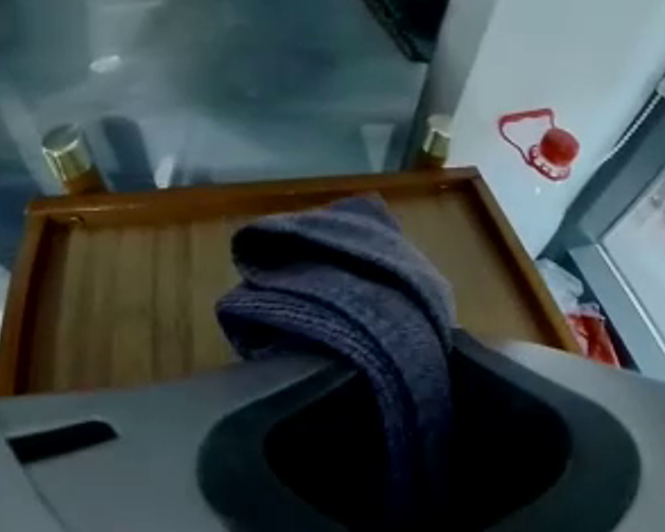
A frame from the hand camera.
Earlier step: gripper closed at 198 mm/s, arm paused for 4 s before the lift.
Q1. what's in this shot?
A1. A bluish-grey cloth drapes from the dark opening of the gripper over a brown wooden tray, with a white container beside it.

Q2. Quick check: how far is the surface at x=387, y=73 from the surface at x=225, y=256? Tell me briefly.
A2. It comes to 148 mm.

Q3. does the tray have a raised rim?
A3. Yes, it does.

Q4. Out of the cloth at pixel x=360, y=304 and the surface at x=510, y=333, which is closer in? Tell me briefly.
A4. It's the cloth at pixel x=360, y=304.

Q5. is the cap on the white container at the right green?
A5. No, the cap is red.

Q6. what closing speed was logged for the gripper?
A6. The gripper closed at 198 mm/s.

